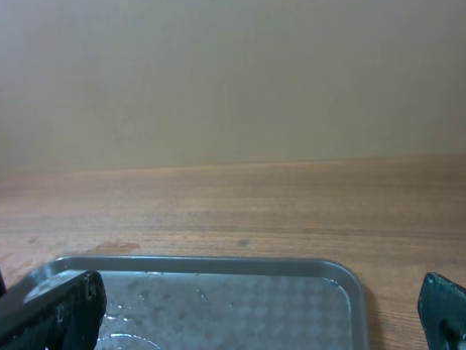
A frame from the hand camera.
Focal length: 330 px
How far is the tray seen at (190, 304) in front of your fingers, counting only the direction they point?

17.8 centimetres from the fingertips.

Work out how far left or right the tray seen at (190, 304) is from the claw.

7.6 centimetres to the left, more or less.

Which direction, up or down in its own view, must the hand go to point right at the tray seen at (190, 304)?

Move the hand down.

